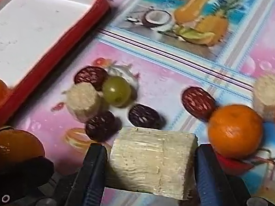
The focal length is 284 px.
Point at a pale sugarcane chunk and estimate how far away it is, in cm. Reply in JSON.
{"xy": [152, 166], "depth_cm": 11.0}
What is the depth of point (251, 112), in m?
0.175
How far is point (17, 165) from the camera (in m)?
0.143
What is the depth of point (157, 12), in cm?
30.7
